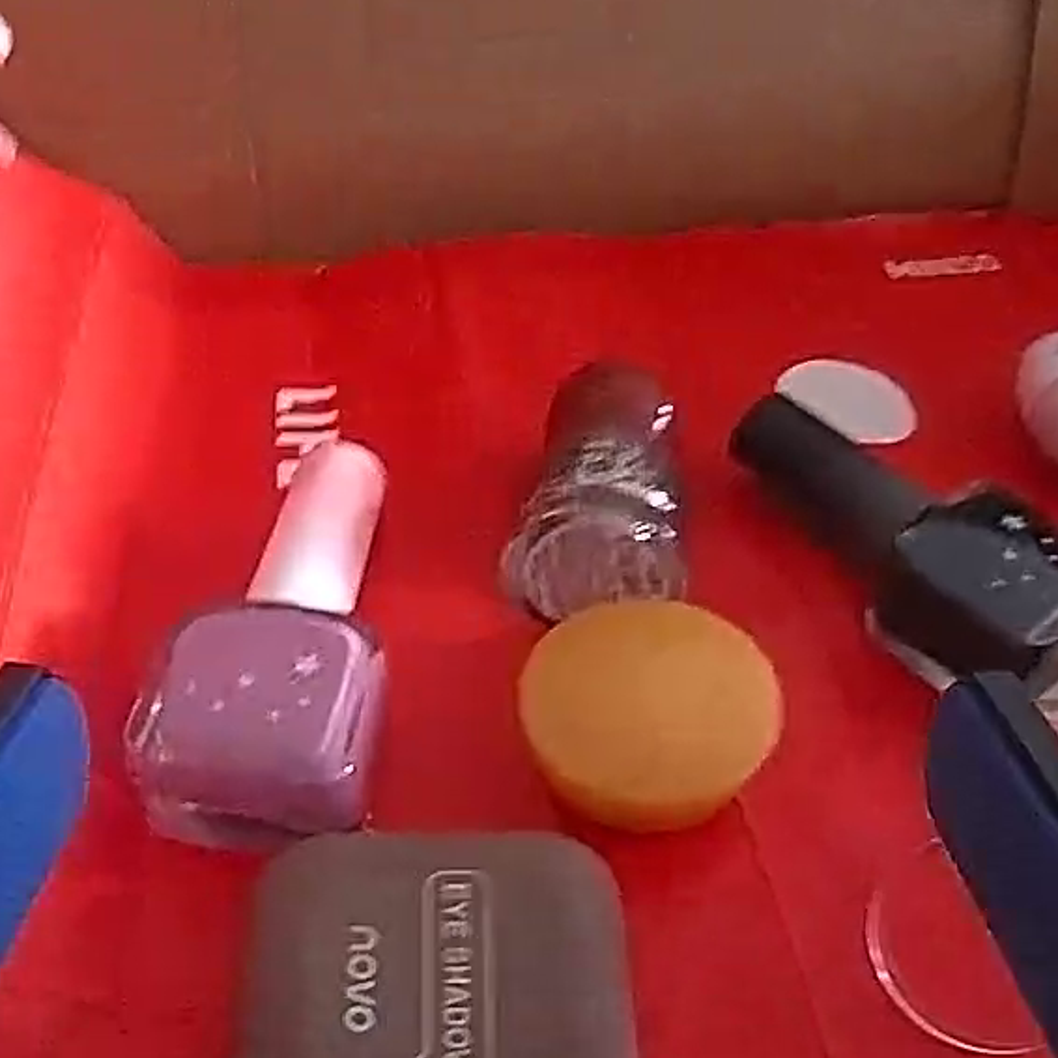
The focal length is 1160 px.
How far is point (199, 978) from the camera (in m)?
0.138
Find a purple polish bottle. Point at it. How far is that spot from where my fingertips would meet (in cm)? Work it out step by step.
Where the fingertips would meet: pixel (496, 667), depth ≈ 13.1 cm
Purple polish bottle: pixel (253, 722), depth ≈ 15.5 cm
Ahead = object depth - fingertip depth = 15.5 - 13.1 = 2.4 cm
Right of the fingertips ≈ -3.4 cm
Down from the fingertips ≈ 1.5 cm
Distance = √(ahead² + right² + down²) = √(2.4² + (-3.4)² + 1.5²) = 4.4 cm
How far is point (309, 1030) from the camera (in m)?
0.118
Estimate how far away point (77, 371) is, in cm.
22.6
